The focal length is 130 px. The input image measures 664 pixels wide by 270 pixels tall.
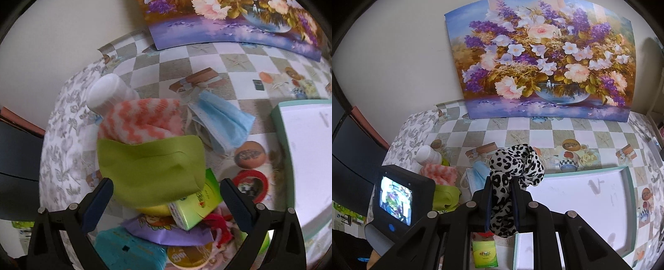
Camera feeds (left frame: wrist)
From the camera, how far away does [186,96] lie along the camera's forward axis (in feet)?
0.69

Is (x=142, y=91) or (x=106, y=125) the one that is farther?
(x=142, y=91)

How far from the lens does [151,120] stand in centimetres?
12.6

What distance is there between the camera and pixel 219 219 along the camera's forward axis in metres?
0.12

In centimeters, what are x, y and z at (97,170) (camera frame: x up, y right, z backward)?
(-6.6, -13.2, -21.6)

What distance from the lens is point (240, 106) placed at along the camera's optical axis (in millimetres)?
178

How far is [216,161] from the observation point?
0.17 metres

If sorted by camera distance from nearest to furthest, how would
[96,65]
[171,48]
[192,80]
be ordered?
[192,80], [171,48], [96,65]

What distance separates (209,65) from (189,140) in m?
0.18

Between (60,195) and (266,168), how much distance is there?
45.1cm

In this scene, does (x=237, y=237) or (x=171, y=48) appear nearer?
(x=237, y=237)

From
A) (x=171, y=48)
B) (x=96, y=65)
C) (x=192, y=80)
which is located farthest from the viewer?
(x=96, y=65)

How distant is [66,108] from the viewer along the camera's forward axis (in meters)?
0.34

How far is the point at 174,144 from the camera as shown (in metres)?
0.12

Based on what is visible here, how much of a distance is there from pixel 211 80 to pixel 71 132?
0.35 m

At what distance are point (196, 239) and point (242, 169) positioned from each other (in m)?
0.11

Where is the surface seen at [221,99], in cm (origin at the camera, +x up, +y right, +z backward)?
(5.1, 7.8, -16.7)

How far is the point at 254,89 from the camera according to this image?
0.18 meters

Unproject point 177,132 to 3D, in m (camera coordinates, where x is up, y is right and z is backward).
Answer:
(0.003, 0.012, -0.135)

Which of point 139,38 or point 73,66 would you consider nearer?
point 139,38

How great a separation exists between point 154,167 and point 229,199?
0.253ft

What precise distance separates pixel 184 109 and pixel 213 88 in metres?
0.06

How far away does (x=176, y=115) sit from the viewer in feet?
0.44
